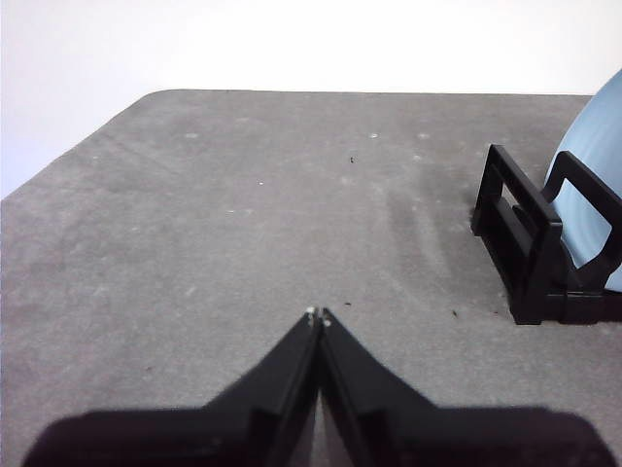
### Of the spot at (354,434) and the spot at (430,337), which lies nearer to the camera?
The spot at (354,434)

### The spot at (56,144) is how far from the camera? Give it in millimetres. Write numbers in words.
Eight hundred twenty-one millimetres

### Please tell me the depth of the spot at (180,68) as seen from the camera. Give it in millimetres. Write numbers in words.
Seven hundred forty-five millimetres

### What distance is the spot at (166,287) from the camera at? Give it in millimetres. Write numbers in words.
Three hundred twenty-four millimetres

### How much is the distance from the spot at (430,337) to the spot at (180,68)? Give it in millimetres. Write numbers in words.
Six hundred forty-nine millimetres

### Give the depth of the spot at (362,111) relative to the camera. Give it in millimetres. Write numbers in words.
Six hundred sixty-four millimetres

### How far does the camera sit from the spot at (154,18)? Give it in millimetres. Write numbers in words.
Seven hundred one millimetres

